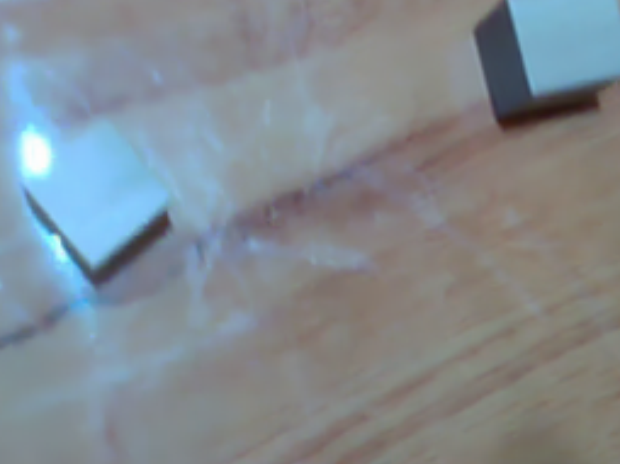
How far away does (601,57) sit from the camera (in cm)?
32.3

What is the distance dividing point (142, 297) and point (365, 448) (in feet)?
0.262

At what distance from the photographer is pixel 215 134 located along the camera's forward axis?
33.2 cm

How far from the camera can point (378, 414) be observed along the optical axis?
0.333 m

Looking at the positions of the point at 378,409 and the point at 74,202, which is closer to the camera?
the point at 74,202

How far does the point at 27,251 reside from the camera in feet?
1.045

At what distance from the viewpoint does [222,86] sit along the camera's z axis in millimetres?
334

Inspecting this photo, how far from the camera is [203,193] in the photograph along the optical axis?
0.330 m

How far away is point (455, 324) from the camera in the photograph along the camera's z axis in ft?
1.114

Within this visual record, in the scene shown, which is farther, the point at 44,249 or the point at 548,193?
the point at 548,193

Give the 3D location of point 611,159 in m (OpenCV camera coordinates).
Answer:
(0.090, -0.022, 0.353)

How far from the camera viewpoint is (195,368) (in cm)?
32.4

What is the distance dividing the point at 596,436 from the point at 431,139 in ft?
0.331

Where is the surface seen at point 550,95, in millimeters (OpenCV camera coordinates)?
(67, -38, 324)

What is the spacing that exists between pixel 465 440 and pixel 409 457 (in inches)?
0.69

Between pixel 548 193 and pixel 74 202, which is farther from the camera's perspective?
pixel 548 193

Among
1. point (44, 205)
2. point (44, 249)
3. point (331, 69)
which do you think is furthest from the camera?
point (331, 69)

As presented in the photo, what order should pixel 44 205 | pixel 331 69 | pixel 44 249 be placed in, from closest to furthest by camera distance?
pixel 44 205, pixel 44 249, pixel 331 69

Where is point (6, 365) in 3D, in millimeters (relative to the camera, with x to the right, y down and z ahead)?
(-89, 39, 314)

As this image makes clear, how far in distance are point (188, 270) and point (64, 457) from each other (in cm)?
6.6

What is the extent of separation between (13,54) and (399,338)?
0.144 metres

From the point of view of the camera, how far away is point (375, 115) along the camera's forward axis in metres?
0.341
